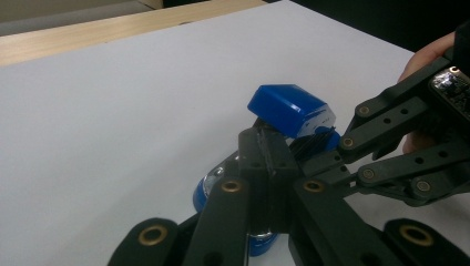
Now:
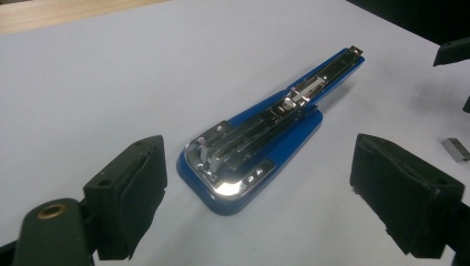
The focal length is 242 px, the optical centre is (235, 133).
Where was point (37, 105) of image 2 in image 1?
[37, 140]
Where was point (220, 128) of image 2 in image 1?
[238, 155]
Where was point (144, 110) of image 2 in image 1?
[153, 139]
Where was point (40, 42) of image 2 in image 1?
[40, 73]
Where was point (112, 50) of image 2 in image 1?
[116, 78]
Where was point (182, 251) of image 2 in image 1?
out of view
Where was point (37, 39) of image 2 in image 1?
[37, 69]
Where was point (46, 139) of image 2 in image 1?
[47, 176]
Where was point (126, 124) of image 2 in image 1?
[136, 156]
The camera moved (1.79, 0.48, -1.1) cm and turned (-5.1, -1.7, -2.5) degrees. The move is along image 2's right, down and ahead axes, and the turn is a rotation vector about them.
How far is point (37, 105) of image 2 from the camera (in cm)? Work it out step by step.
In image 1: (37, 140)
Lens distortion: small
Corrected for the turn = (37, 140) rotated by (5.1, 1.7, 2.5) degrees = (49, 110)
Shift in x = 49 - 37 = 12 px
Pixels from centre = 49 - 235 = -186 px
Depth = (focal length * move right - pixels from centre * move ahead) / shift = (242 * 1.79 - (-186) * (-1.1)) / 12 = (433.18 - 204.6) / 12 = 228.58 / 12 = 19.0 cm
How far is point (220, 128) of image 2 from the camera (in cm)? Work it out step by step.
In image 1: (238, 155)
Lens distortion: small
Corrected for the turn = (238, 155) rotated by (5.1, 1.7, 2.5) degrees = (245, 134)
Shift in x = 245 - 220 = 25 px
Pixels from centre = 245 - 235 = 10 px
Depth = (focal length * move right - pixels from centre * move ahead) / shift = (242 * 1.79 - 10 * (-1.1)) / 25 = (433.18 - (-11)) / 25 = 444.18 / 25 = 17.8 cm
